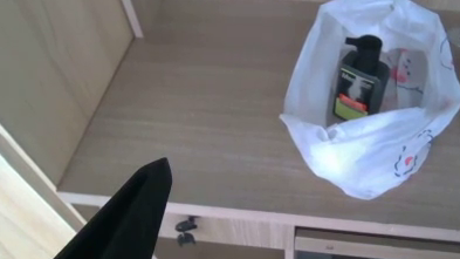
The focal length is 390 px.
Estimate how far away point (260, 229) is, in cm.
56.6
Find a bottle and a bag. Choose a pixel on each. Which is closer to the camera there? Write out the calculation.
Bottle: pixel (365, 72), depth ≈ 49.6 cm
Bag: pixel (365, 152), depth ≈ 44.0 cm
Compare the depths: 44.0 < 49.6
Answer: bag
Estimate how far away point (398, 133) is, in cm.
44.3
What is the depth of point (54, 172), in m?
0.51
